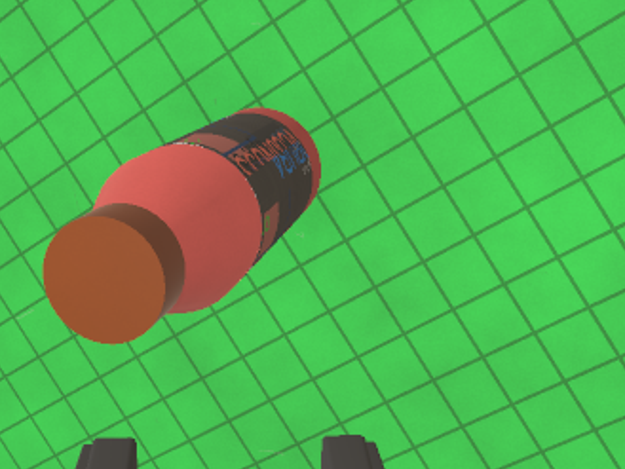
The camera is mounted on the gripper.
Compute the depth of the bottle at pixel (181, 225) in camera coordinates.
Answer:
21.3 centimeters
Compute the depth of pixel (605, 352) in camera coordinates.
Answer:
31.8 centimeters
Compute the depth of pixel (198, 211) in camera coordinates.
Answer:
21.9 centimeters
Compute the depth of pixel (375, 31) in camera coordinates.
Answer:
30.5 centimeters
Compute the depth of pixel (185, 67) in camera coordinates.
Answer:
32.2 centimeters
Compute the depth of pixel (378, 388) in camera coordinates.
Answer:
33.9 centimeters
